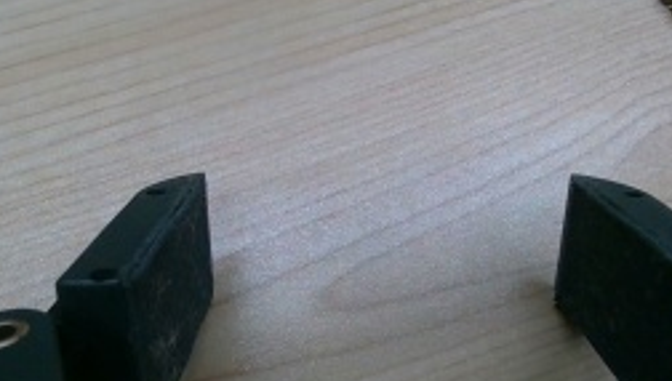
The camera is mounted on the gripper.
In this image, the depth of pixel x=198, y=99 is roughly 14cm.
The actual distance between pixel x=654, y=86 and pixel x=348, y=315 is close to 9cm.
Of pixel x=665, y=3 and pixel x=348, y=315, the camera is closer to pixel x=348, y=315.
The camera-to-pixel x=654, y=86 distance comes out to 14cm.
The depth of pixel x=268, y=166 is 13cm.
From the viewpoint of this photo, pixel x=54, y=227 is 13cm away.
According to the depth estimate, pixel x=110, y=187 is 13cm from the camera.
